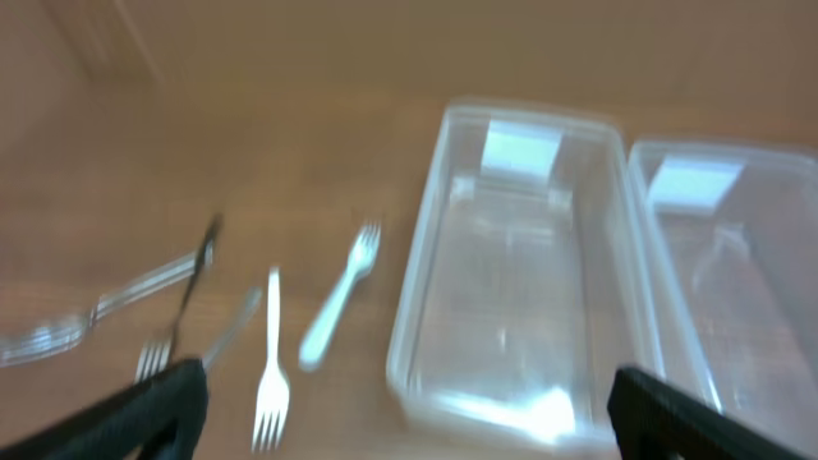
Is the container seen at (524, 320) placed to the right of the hand?
1) No
2) Yes
Answer:
2
Taking the white plastic fork seen at (274, 385) as the fixed target, in which direction, right or left, must the container seen at (524, 320) travel within the frame?
1) right
2) left
Answer:
2
What's the vertical direction in the image for the gripper to approach the white plastic fork seen at (274, 385)?
1) up
2) down
Answer:
2
